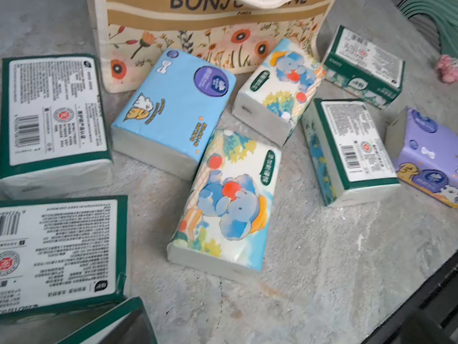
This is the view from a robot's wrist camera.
Placing cropped thumbnails of the purple pack near [436, 159] and the green-and-white pack near [10, 258] side by side in their original left-to-right order, which would be at the left end, the green-and-white pack near [10, 258] or the purple pack near [436, 159]? Answer: the green-and-white pack
Would the centre of the photo get closer to the purple pack near [436, 159] if the purple pack near [436, 159] were nudged slightly rightward? Answer: no
If the green-and-white pack near [10, 258] shifted slightly right in the frame, would the horizontal distance between the green-and-white pack near [10, 258] and the light blue pack near [164, 125] shrink? Answer: yes
